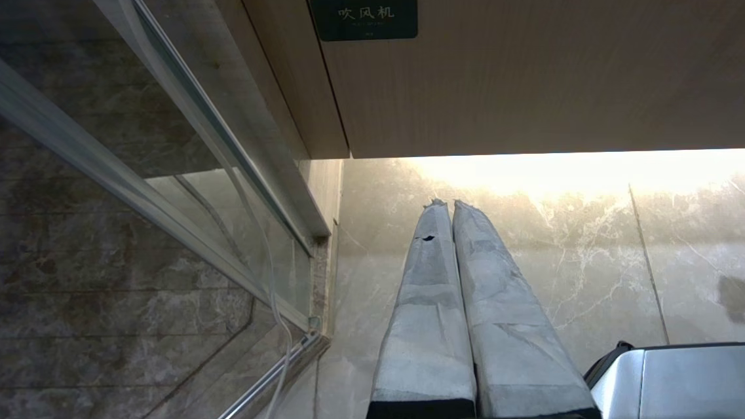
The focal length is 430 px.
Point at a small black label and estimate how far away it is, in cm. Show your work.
Pixel: (352, 18)
Edges: (314, 18), (417, 18)
Apparent span = 417 - 314 = 103 px
Physical span: about 9.9 cm
Distance = focal length * physical span / apparent span = 430 * 9.9 / 103 = 41.3 cm
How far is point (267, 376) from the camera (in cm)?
65.1
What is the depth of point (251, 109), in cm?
44.7
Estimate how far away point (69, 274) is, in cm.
74.3
